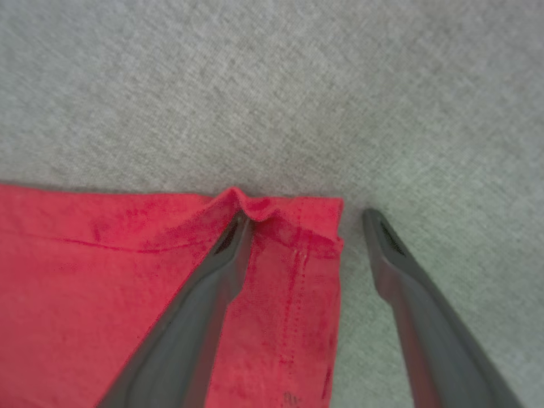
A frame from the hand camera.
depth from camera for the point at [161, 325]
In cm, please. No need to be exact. Approx. 7 centimeters.
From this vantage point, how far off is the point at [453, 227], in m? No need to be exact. Approx. 0.09 meters.
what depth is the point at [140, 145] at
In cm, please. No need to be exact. Approx. 8 centimeters.
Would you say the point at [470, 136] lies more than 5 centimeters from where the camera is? Yep.
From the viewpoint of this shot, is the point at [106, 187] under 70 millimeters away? Nope.
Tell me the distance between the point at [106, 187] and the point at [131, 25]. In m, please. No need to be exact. Approx. 0.05 meters.
